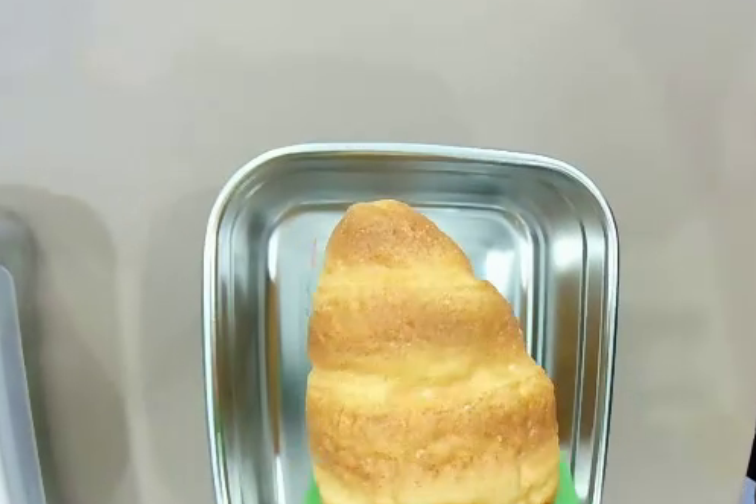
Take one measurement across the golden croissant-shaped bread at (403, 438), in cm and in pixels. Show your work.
Actual size ≈ 5.2 cm
Endpoints: (310, 447), (556, 426)
Apparent size = sqrt((556 - 310)^2 + (447 - 426)^2) = 247 px
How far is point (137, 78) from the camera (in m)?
0.184
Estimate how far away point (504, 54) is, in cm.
20.8
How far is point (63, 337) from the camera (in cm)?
19.2
